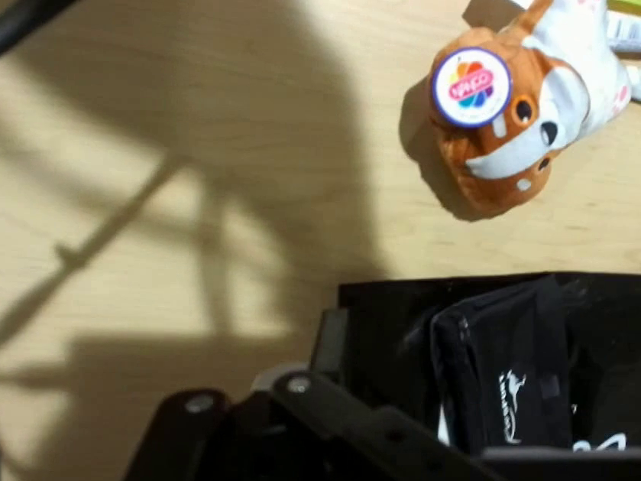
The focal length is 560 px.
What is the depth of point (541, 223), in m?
0.39
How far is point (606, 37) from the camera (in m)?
0.32
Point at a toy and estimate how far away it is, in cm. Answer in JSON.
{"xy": [572, 92], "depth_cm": 29.3}
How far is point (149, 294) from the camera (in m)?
0.31
